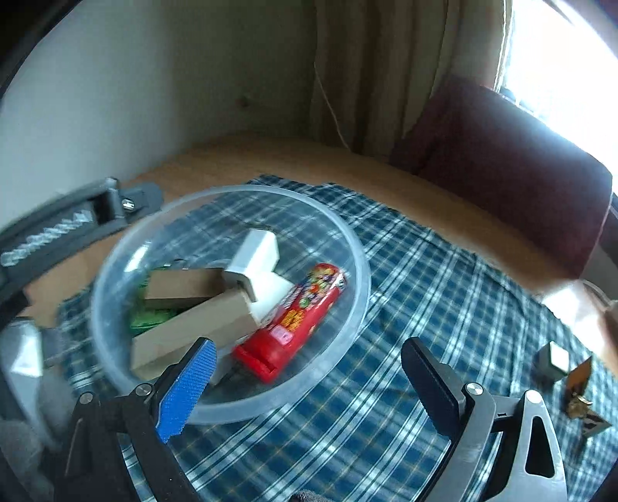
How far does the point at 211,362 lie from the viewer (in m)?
0.103

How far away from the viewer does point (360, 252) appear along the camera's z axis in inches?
7.03

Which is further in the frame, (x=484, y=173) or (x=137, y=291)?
(x=484, y=173)

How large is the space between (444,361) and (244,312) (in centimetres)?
14.8

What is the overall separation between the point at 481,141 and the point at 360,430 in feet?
1.658

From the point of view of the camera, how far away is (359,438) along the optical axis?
11.6 cm

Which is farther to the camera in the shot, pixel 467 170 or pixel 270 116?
pixel 270 116

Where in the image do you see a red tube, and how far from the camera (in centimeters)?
(297, 317), 13.8 centimeters

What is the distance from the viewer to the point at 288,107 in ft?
1.893

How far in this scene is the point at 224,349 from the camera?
0.440ft

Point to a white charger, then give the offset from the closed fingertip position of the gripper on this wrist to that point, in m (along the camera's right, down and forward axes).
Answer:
(255,258), offset (-0.036, -0.044, 0.019)

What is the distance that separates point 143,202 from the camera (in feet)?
0.333

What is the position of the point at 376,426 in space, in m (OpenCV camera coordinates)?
(0.041, 0.097, 0.121)

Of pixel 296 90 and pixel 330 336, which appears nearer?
pixel 330 336

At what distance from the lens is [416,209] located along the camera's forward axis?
0.296 metres

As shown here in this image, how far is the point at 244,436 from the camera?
11.3 centimetres

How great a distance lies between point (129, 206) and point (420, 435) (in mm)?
212

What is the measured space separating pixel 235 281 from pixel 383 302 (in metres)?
0.117

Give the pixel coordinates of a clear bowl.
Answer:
(232, 301)

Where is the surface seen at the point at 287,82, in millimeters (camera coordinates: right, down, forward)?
(-66, -532, 515)

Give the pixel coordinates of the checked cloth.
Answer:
[444, 308]
